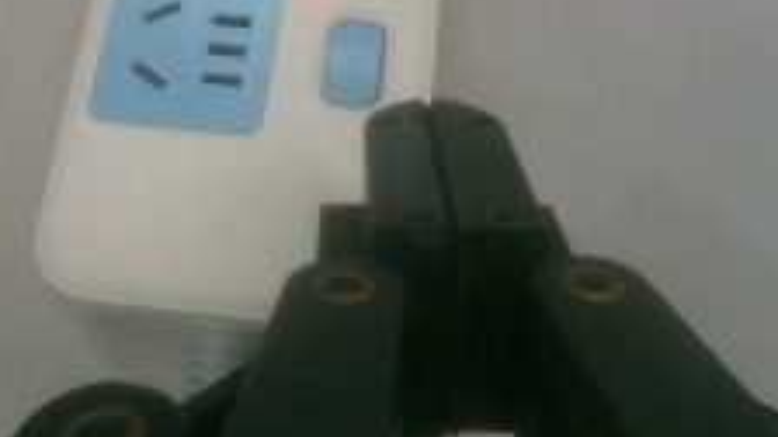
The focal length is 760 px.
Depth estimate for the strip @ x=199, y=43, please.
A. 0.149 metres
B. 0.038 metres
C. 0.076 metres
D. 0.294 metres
A. 0.149 metres
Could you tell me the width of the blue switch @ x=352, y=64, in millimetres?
11 millimetres
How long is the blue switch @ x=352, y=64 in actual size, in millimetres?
18 millimetres
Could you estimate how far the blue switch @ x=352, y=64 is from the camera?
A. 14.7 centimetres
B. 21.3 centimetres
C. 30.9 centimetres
A. 14.7 centimetres
